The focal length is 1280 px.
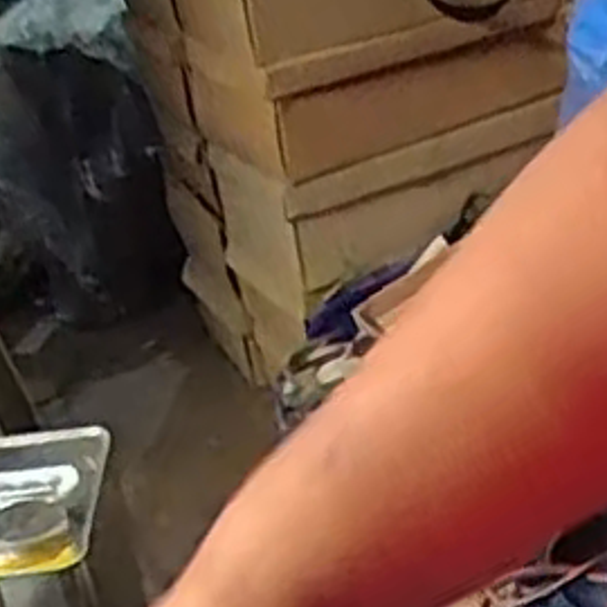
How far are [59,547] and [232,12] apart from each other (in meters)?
0.453

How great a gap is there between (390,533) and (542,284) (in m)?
0.077

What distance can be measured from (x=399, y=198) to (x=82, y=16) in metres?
0.571

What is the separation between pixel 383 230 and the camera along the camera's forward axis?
1.149m

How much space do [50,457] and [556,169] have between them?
0.650 m

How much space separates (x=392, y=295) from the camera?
1157 millimetres

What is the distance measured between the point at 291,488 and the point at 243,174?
2.884 feet

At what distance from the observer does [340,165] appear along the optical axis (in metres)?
1.114

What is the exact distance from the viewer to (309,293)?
3.730 feet

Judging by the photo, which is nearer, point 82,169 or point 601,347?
point 601,347

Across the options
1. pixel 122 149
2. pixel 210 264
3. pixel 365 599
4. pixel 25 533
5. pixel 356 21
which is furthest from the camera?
pixel 122 149

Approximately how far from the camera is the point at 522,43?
3.794 feet

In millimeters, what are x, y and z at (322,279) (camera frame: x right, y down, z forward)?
(17, -21, 1140)

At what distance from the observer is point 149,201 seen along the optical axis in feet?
5.244

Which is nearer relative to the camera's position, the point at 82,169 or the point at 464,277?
the point at 464,277

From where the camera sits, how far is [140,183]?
5.193ft

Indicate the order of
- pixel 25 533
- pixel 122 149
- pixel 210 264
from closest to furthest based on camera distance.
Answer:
pixel 25 533 < pixel 210 264 < pixel 122 149

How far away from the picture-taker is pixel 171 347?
1.476 m

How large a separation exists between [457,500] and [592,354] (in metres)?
0.053

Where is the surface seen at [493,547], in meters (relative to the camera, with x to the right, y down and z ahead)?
(0.051, 0.066, 0.343)

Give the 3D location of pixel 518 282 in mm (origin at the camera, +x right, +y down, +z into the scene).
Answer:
(58, -6, 341)

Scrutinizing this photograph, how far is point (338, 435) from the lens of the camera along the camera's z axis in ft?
1.110

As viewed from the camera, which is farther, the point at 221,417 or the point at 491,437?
the point at 221,417
